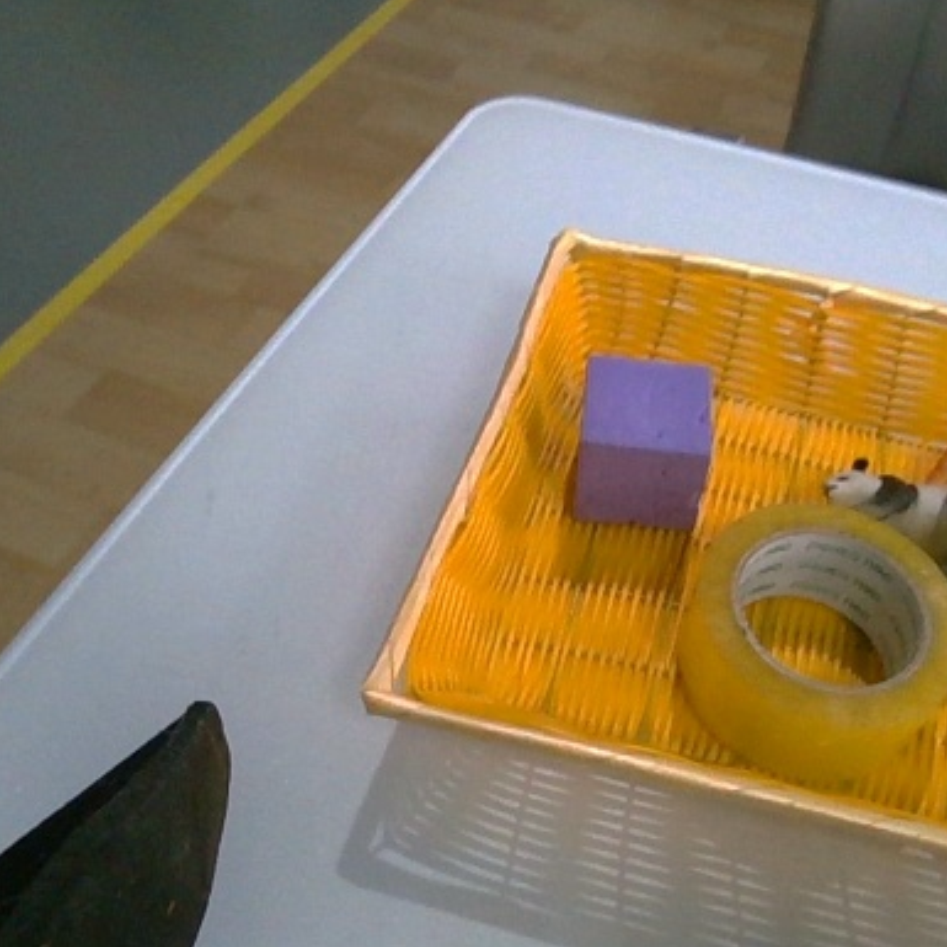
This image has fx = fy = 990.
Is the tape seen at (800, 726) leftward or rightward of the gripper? I'd say right.
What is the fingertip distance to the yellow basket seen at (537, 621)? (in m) About 0.349 metres from the yellow basket.
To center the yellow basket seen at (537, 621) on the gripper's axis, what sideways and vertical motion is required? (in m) The gripper should go 0.002 metres left and 0.189 metres down.
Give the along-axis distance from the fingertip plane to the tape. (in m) About 0.208 metres, forward only.
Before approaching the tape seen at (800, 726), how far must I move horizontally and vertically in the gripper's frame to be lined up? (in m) The alignment correction needed for the tape seen at (800, 726) in the end effector's frame is 0.097 metres right and 0.178 metres down.
